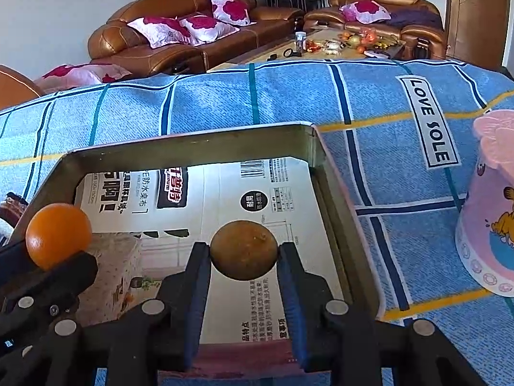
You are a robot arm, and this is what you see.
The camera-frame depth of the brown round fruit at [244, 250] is 11 centimetres.
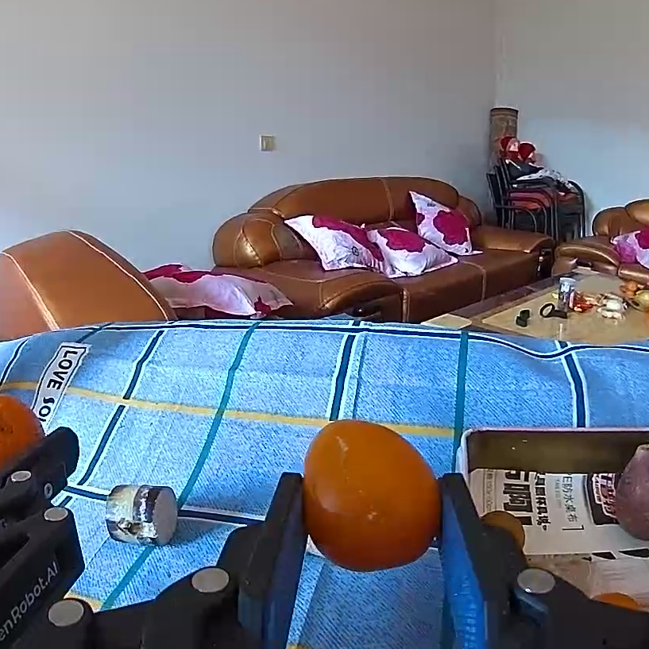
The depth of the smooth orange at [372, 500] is 10 centimetres.
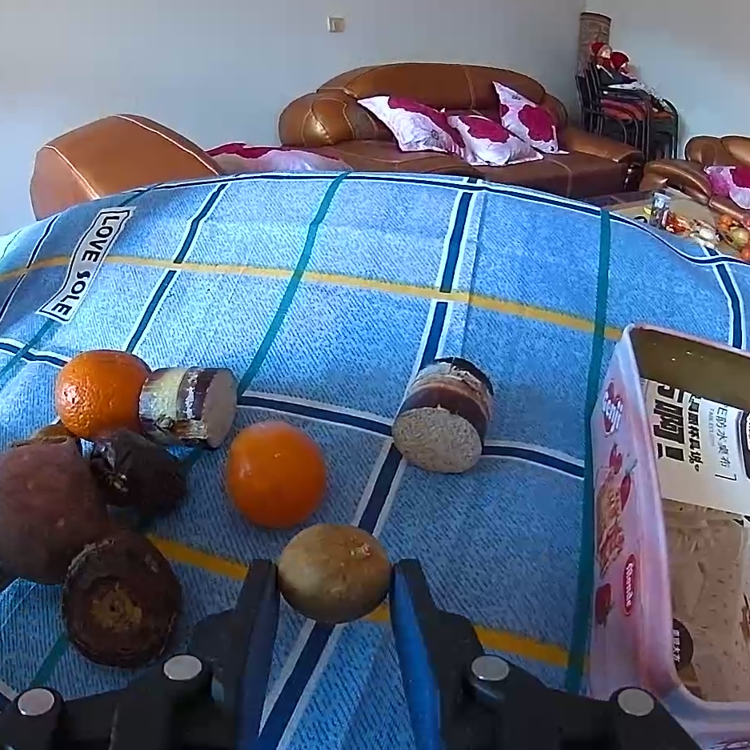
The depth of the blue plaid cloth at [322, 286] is 25 centimetres.
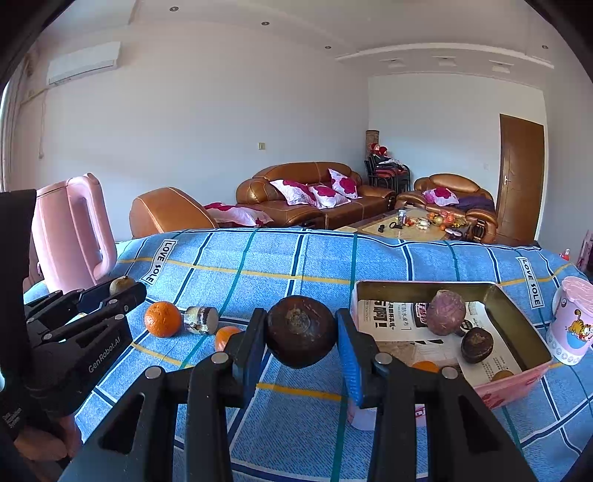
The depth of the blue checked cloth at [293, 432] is 13 centimetres.
